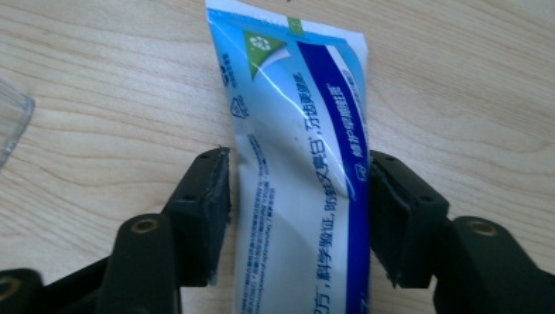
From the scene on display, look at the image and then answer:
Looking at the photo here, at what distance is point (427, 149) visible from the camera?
0.12m

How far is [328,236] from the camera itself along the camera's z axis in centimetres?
7.5

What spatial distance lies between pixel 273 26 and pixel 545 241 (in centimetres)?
12.4

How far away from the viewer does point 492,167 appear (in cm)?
11.9

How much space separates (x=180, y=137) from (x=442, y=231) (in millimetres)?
88

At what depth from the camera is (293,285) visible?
7.8 cm

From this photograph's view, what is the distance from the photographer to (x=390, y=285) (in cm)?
10.7

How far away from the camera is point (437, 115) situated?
12.1 centimetres

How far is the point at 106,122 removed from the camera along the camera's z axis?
0.11 meters

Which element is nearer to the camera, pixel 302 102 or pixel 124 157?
pixel 302 102

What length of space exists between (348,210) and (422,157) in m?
0.06

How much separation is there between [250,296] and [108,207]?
59mm

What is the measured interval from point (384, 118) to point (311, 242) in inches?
2.55

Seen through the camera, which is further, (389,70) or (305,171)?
(389,70)

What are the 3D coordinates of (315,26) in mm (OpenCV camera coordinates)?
(13, -44, 104)

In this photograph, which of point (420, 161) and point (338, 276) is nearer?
point (338, 276)

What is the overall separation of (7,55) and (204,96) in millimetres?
76

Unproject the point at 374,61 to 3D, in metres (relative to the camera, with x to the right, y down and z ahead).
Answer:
(0.039, -0.038, 0.124)

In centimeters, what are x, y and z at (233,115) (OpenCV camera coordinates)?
(-1.2, -1.1, 8.0)

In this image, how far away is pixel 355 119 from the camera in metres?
0.08

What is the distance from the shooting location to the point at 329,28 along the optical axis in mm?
96
